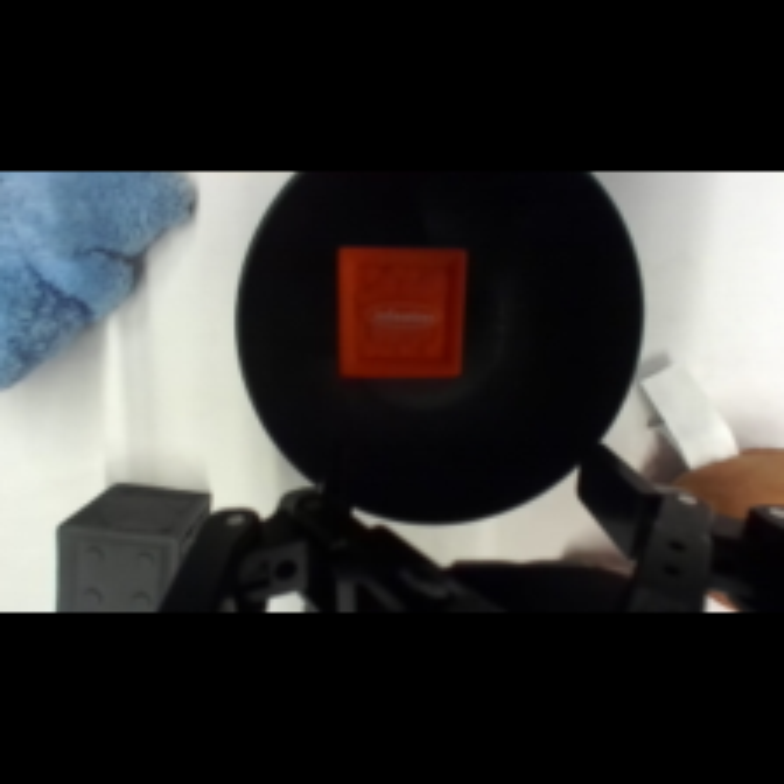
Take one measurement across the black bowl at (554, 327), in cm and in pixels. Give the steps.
Real size ≈ 18.0 cm
Opposite edges: (239, 348), (638, 348)
Apparent size = 638 - 239 = 399 px
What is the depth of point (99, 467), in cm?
24.5
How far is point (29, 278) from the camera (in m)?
0.18
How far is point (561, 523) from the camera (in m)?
0.27
